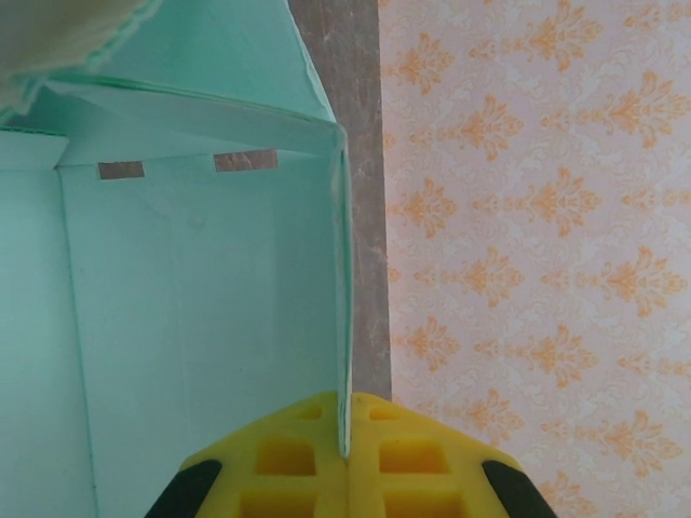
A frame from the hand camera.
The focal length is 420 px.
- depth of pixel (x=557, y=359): 390 mm
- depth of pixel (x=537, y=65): 372 mm
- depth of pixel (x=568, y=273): 378 mm
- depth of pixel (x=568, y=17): 357 mm
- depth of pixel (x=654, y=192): 342 mm
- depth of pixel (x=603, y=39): 348 mm
